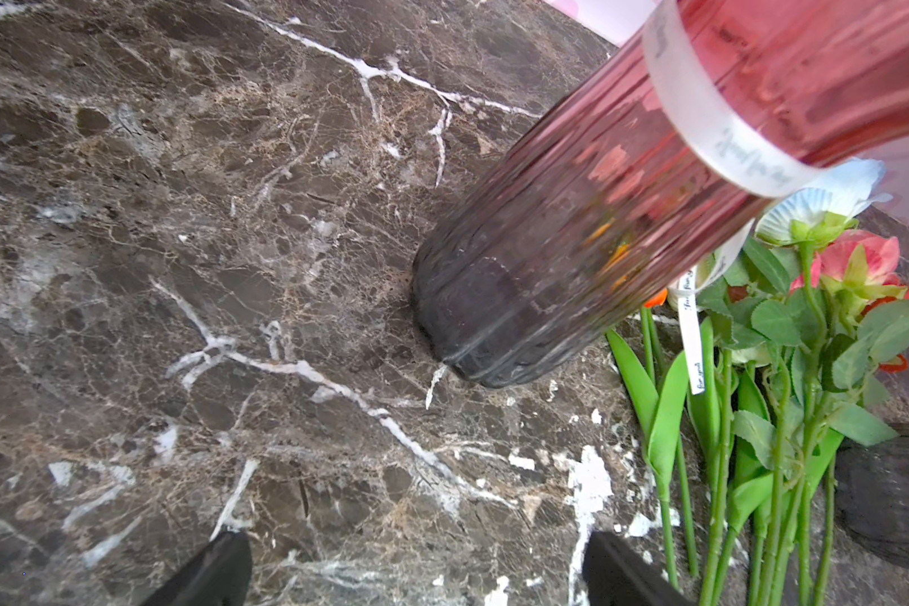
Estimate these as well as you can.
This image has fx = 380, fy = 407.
**Question:** At what distance from the camera does the slim leaf at 850,420 appear?
**Answer:** 29.4 cm

**Question:** Where does the slim leaf at 850,420 sit laterally compared with the fingertips?
**Answer:** Right: 33.9 cm

